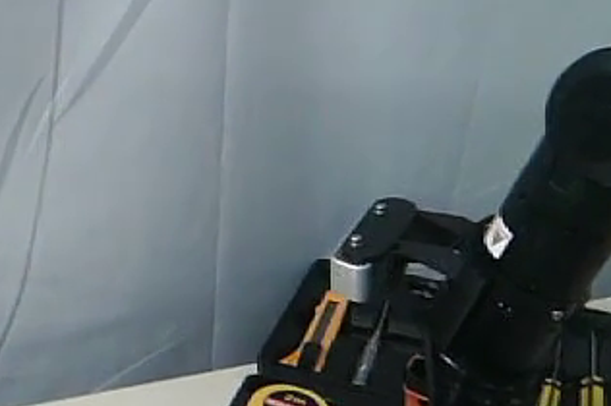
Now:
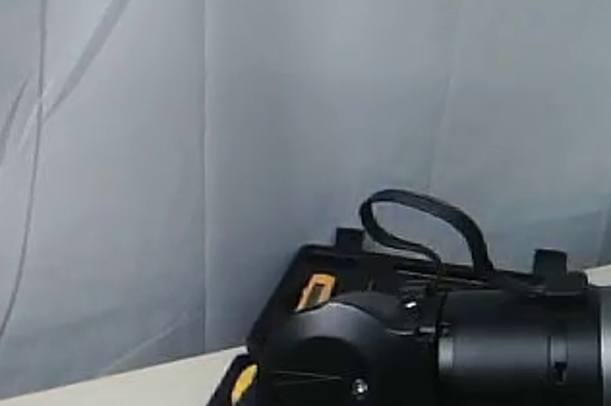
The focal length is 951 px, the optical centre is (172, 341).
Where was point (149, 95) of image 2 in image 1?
[168, 100]
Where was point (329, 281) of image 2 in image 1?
[344, 299]
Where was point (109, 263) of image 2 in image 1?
[117, 272]
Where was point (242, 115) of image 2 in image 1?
[262, 124]
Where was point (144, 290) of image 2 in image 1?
[151, 301]
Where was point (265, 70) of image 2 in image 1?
[289, 79]
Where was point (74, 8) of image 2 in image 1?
[94, 6]
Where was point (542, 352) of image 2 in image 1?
moved
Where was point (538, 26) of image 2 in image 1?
[572, 44]
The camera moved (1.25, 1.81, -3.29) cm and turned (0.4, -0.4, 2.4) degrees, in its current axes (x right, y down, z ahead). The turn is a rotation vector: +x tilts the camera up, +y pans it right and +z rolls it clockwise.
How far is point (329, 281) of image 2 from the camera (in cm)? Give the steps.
In image 1: (344, 299)
Lens distortion: small
With the camera's turn undone = (344, 299) rotated by (-0.4, 0.4, -2.4) degrees = (349, 298)
Disparity in x = 349 - 329 = 20 px
Pixels from centre = 349 - 172 = 177 px
Depth = (focal length × move right - pixels from centre × move ahead) / disparity = (951 × 1.25 - 177 × (-3.29)) / 20 = (1188.75 - (-582.33)) / 20 = 1771.08 / 20 = 88.6 cm
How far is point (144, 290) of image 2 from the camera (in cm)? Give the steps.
In image 1: (151, 301)
Lens distortion: small
With the camera's turn undone = (151, 301) rotated by (-0.4, 0.4, -2.4) degrees = (156, 308)
Disparity in y = 308 - 290 = 18 px
Pixels from centre = 308 - 341 = -33 px
Depth = (focal length × move down - pixels from centre × move ahead) / disparity = (951 × 1.81 - (-33) × (-3.29)) / 18 = (1721.31 - 108.57) / 18 = 1612.74 / 18 = 89.6 cm
